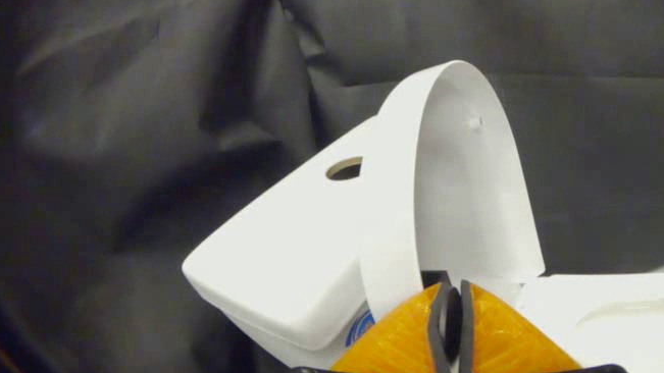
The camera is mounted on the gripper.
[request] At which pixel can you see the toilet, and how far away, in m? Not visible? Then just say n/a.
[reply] 648,329, 0.296 m
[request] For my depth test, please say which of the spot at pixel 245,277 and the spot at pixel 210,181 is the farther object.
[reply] the spot at pixel 210,181
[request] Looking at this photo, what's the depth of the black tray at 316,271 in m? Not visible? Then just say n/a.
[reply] n/a
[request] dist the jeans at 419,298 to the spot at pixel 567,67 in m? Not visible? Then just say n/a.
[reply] n/a
